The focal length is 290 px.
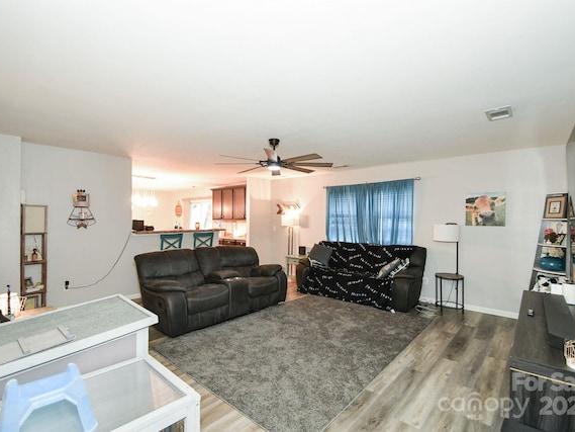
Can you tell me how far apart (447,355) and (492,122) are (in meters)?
2.49

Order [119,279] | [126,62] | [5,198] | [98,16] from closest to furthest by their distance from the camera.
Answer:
[98,16]
[126,62]
[5,198]
[119,279]

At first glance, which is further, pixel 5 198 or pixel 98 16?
pixel 5 198

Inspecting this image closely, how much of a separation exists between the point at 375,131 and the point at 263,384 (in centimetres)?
288

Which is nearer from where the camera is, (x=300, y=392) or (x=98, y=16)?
(x=98, y=16)

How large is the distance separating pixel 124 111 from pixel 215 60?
4.69 ft

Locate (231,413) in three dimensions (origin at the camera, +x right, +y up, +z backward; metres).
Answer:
(-0.41, -1.47, -2.16)

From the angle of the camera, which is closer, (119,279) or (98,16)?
(98,16)

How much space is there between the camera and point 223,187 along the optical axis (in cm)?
826

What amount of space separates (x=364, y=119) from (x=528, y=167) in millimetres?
2840

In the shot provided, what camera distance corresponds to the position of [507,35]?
162 cm

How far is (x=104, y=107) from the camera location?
8.93ft

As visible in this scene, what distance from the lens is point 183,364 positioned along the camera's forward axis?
9.39 ft

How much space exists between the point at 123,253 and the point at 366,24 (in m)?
5.05

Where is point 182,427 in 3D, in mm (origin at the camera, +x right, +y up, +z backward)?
(-348, -702, -969)

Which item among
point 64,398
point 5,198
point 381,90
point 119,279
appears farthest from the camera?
point 119,279

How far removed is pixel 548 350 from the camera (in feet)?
5.36

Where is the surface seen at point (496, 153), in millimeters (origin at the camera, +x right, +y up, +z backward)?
(3151, 944, -4289)

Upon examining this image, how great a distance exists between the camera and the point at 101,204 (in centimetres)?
481

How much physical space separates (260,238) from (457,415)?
221 inches

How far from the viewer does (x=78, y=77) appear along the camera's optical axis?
2.16 meters

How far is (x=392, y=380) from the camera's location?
2.56 m

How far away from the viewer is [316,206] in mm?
6640
